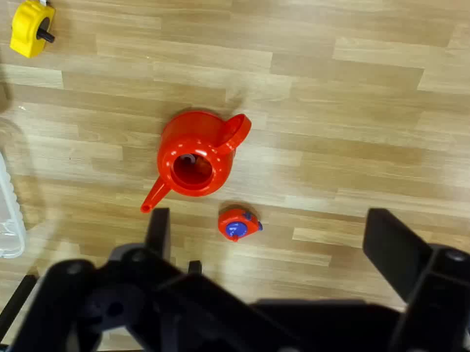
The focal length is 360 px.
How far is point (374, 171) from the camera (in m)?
0.54
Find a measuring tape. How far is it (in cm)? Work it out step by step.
Position in the image: (29, 28)
Opposite edges: (11, 28), (49, 29)
Span in pixels = sqrt((49 - 11)^2 + (29 - 28)^2) = 38 px
Actual span ≈ 4.4 cm
Depth = focal length * actual span / span in pixels = 360 * 4.4 / 38 = 41.7 cm
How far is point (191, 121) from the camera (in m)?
0.48
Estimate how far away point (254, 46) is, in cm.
45.7
